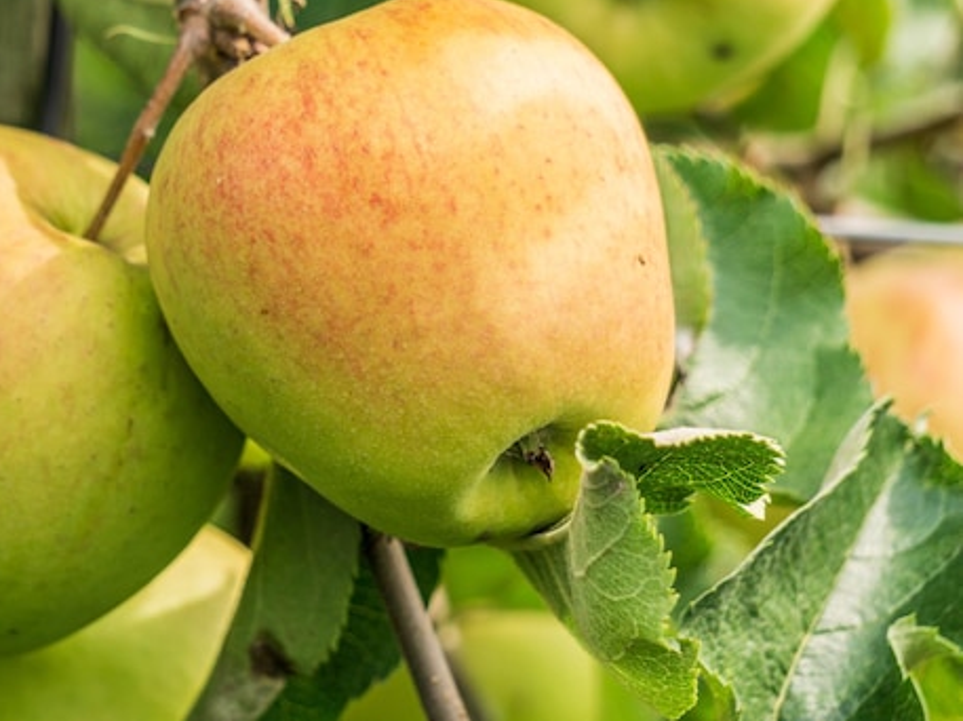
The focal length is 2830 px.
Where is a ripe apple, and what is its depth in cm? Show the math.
Position in the image: (418, 262)
Edge pixels: (296, 39), (561, 515)
Span in pixels = sqrt((561 - 296)^2 + (515 - 39)^2) = 545 px
Actual span ≈ 7.0 cm
Depth = focal length * actual span / span in pixels = 2830 * 7.0 / 545 = 36.3 cm
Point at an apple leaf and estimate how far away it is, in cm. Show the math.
Position in the image: (768, 321)
Edge pixels: (721, 157), (806, 498)
Span in pixels = sqrt((806 - 721)^2 + (498 - 157)^2) = 351 px
Actual span ≈ 5.5 cm
Depth = focal length * actual span / span in pixels = 2830 * 5.5 / 351 = 44.3 cm
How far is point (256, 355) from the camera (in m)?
0.366
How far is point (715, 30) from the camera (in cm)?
50.1
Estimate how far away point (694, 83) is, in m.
0.513
